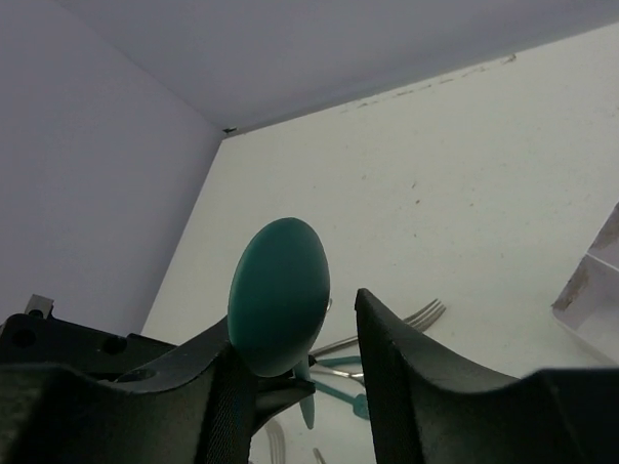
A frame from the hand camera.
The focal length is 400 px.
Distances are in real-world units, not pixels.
Please give distance of point (539, 164) from point (571, 251). Roughly is fine. Don't use digits.
Answer:
one hundred six millimetres
More than 1000 millimetres between the camera and point (267, 192)?
Answer:
no
Give me the range from the camera to point (155, 298). Roughly is fine. Don't use digits.
Answer:
eight hundred eighty-seven millimetres
